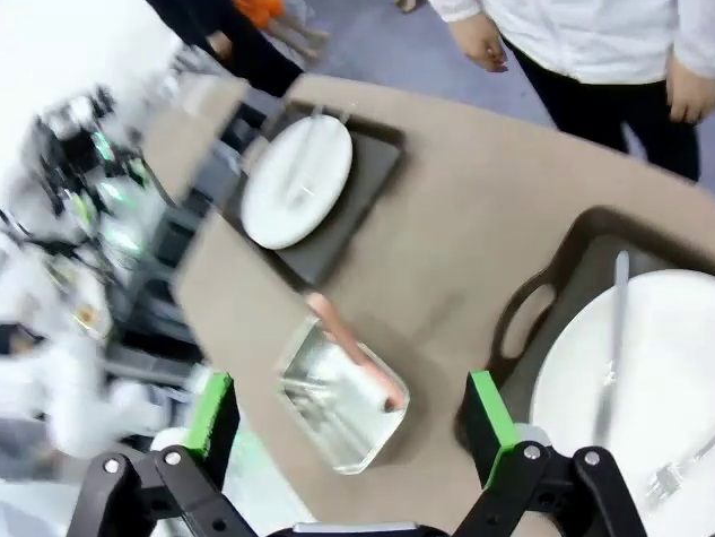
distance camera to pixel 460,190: 20.1 in
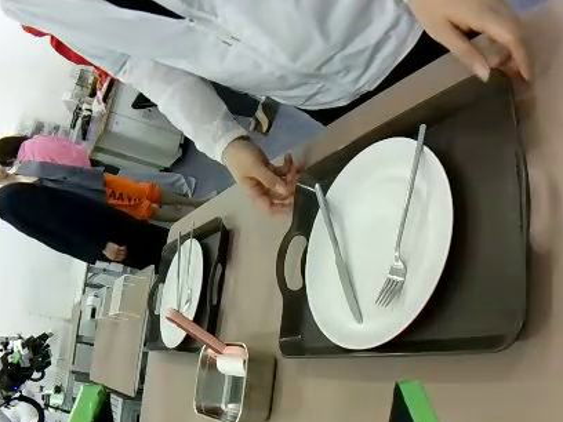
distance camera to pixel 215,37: 26.5 in
